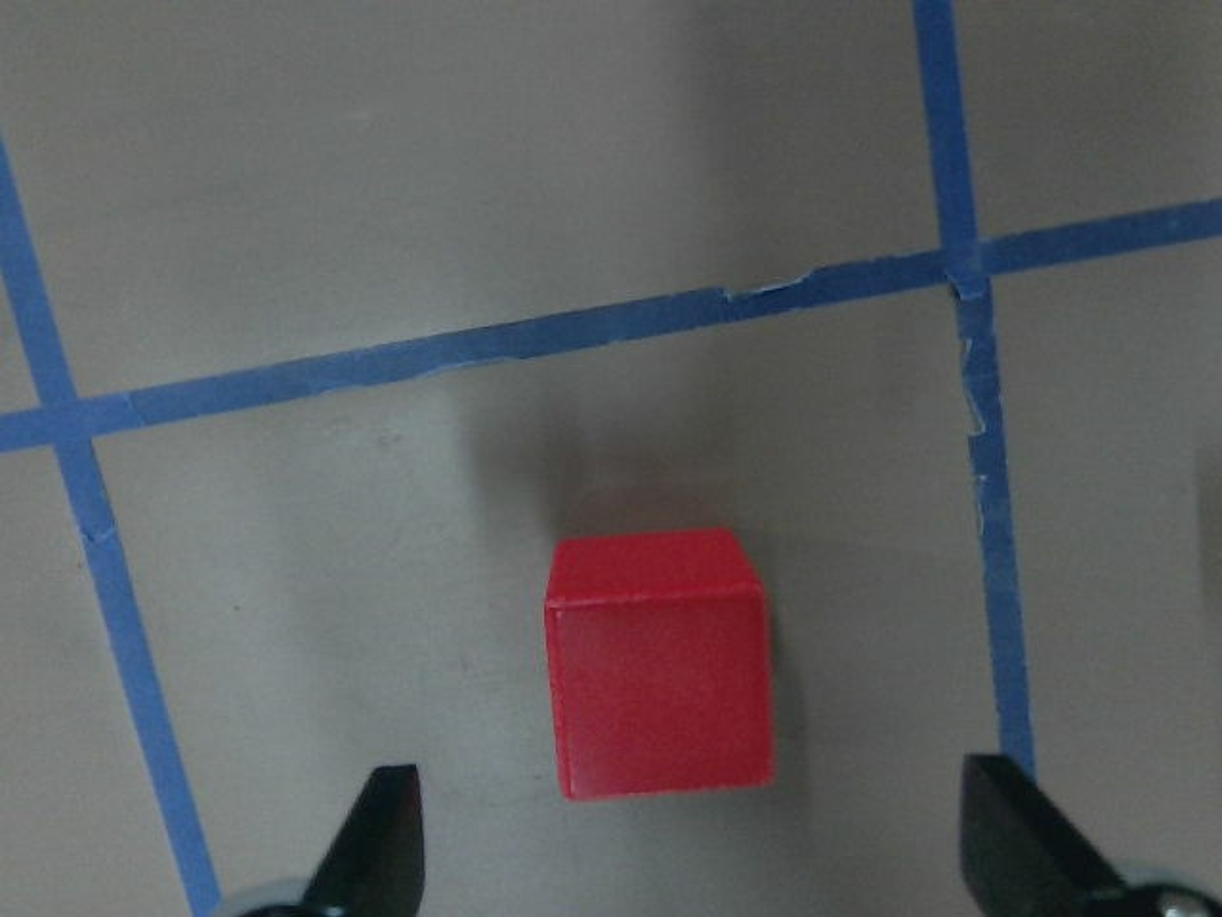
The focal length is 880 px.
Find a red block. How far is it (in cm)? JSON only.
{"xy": [655, 619], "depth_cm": 15.9}
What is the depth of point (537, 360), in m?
0.191
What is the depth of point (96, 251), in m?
0.184
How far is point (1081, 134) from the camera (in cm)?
18.3
